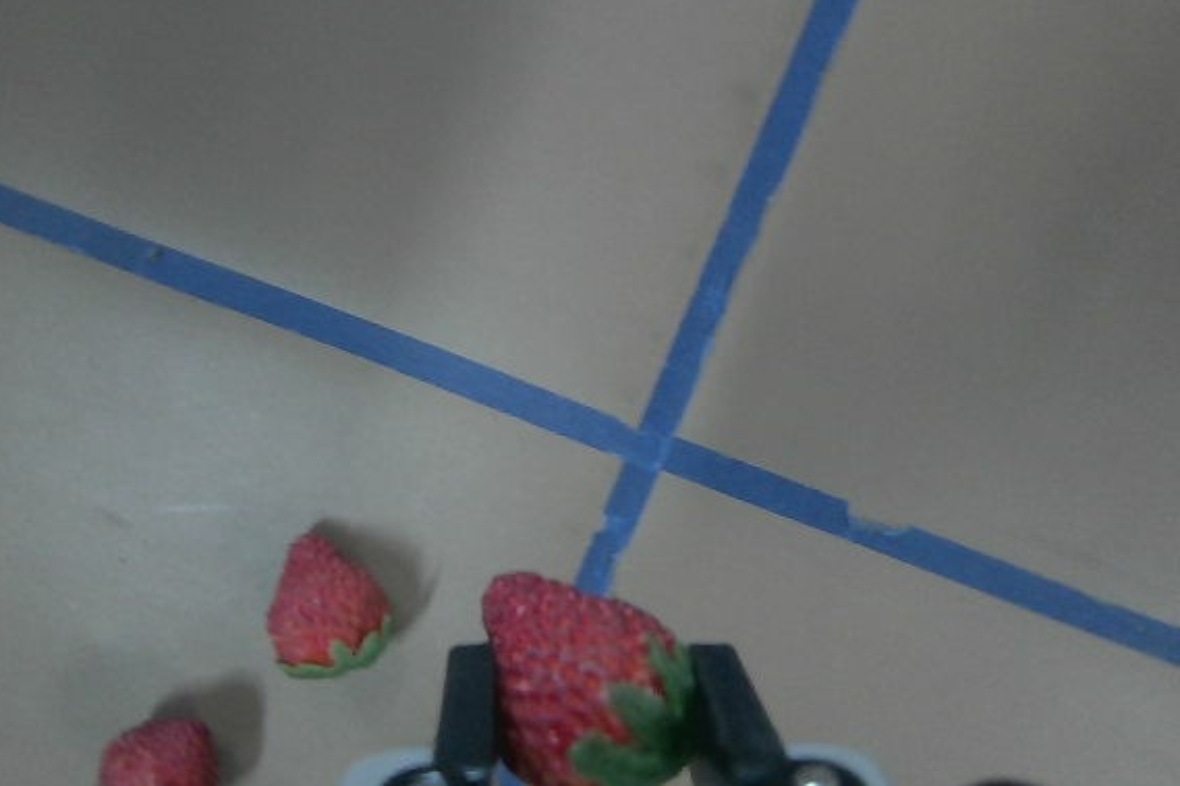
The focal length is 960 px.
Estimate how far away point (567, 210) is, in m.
0.243
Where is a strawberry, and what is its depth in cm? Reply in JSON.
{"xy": [596, 687], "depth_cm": 12.8}
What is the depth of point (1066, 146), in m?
0.233
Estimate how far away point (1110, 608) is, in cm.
25.3
